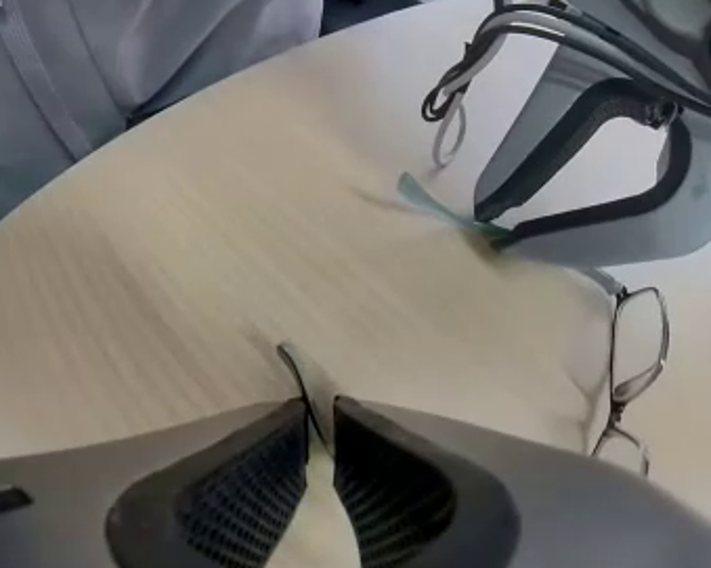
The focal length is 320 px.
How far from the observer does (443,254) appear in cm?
15.8

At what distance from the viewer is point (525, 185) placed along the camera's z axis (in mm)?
130

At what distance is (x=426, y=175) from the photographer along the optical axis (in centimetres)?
17.5

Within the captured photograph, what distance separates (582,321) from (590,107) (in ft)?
0.37

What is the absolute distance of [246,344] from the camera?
4.90 inches

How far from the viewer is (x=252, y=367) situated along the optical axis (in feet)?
0.40

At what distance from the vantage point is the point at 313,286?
0.14 m

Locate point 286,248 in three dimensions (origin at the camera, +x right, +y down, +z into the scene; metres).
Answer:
(-0.031, -0.016, 0.142)

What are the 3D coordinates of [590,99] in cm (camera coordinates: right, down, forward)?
(9.4, -6.8, 9.9)

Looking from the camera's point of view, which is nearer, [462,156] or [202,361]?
[202,361]

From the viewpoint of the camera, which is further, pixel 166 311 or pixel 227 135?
pixel 227 135

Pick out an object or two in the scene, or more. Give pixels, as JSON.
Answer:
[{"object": "lens", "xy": [638, 344]}]

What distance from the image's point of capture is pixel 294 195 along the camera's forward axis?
15.2 cm

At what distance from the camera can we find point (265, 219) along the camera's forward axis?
0.474ft

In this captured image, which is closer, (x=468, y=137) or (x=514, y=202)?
(x=514, y=202)

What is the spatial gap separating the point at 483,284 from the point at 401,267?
44mm

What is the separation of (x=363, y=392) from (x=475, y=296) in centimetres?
7.1

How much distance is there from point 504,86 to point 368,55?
119 mm
